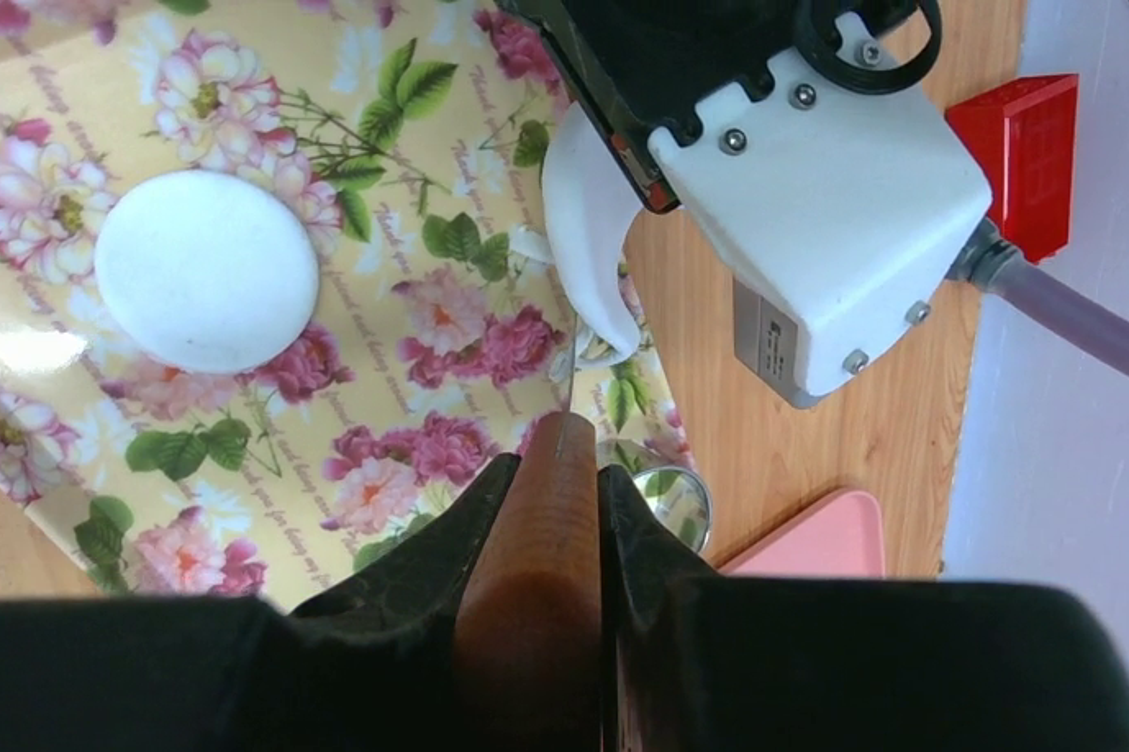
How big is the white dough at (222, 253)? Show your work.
Real span: about 6.1 cm
Edge pixels: (135, 342), (276, 200)
Span in pixels = sqrt((276 - 135)^2 + (342 - 200)^2) = 200 px
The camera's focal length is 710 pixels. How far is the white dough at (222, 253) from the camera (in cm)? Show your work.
Depth = focal length * real span / span in pixels = 710 * 6.1 / 200 = 21.7 cm
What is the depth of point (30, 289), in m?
0.201
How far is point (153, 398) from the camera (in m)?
0.224
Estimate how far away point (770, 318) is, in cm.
15.6
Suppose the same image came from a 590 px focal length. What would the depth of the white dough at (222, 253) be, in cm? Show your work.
Depth = focal length * real span / span in pixels = 590 * 6.1 / 200 = 18.0 cm
